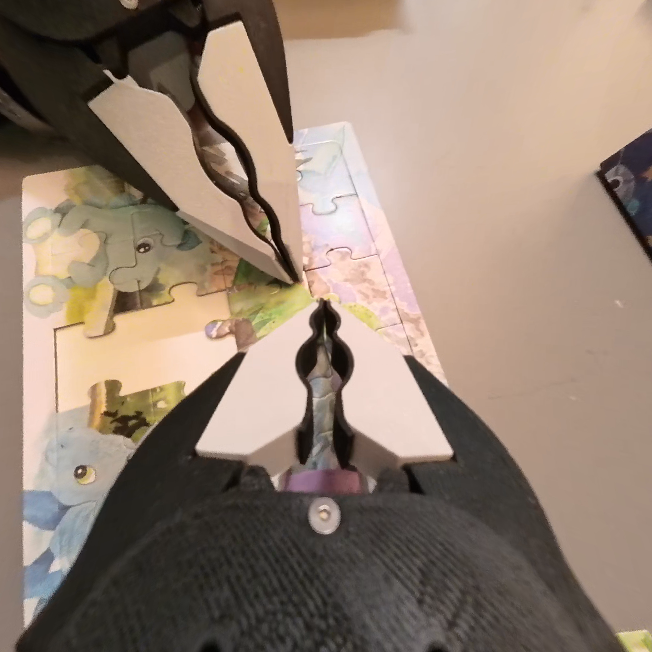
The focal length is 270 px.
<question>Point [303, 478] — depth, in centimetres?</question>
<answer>I'd say 13.6 centimeters.</answer>
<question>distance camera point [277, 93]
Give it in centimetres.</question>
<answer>About 11.2 centimeters.</answer>
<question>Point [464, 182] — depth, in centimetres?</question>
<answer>Point [464, 182] sits about 18.8 centimeters away.</answer>
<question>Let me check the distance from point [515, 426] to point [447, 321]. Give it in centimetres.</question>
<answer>Around 6.6 centimeters.</answer>
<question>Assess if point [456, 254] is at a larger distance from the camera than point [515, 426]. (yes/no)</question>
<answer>yes</answer>
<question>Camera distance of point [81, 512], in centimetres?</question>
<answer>12.9 centimeters or so.</answer>
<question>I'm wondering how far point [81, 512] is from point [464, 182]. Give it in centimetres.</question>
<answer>About 28.8 centimeters apart.</answer>
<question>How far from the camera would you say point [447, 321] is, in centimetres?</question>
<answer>That's 16.2 centimeters.</answer>
